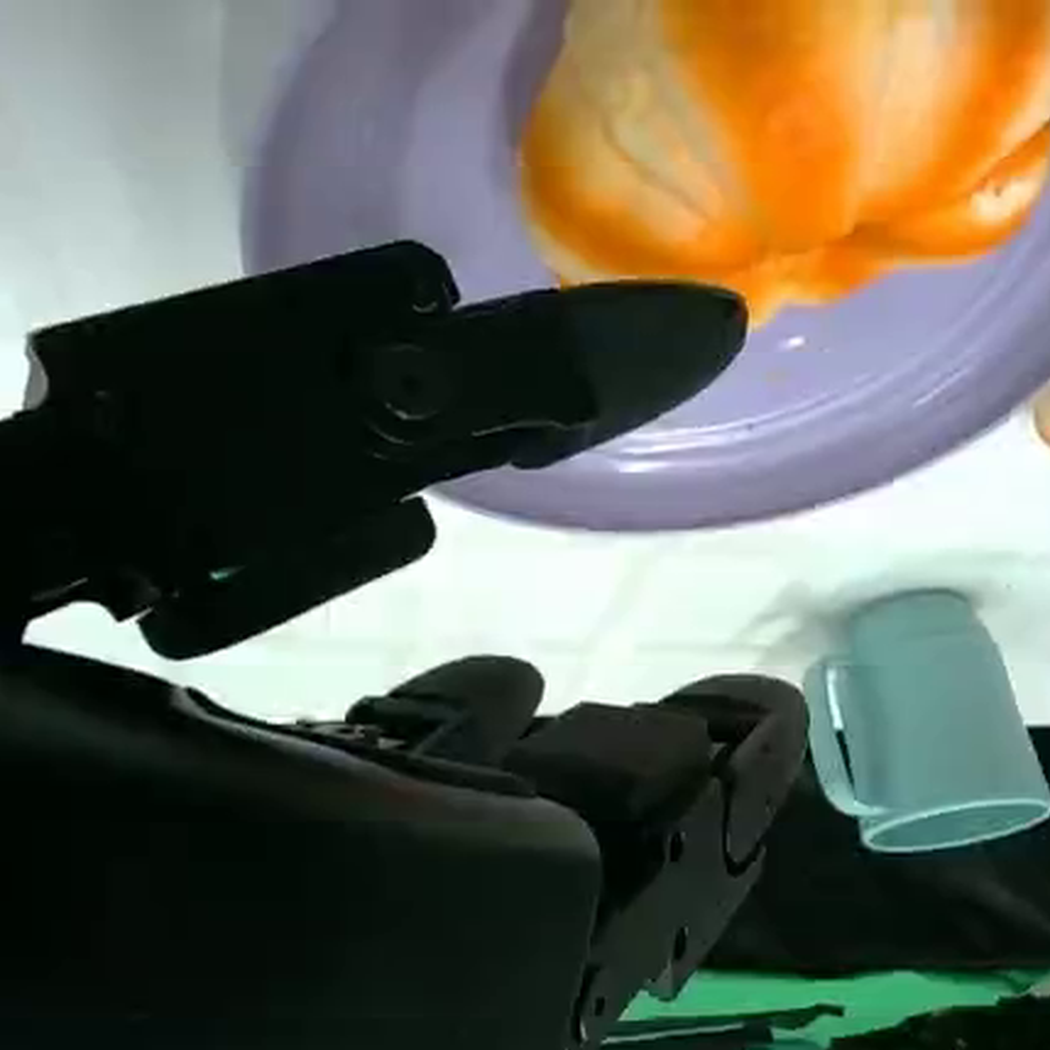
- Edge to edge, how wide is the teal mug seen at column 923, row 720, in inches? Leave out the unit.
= 3.5
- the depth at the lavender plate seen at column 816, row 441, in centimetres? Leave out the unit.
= 27.8
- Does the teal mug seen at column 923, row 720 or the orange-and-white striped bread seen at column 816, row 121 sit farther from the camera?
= teal mug
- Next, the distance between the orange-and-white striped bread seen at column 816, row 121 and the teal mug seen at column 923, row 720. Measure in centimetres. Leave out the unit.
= 28.0
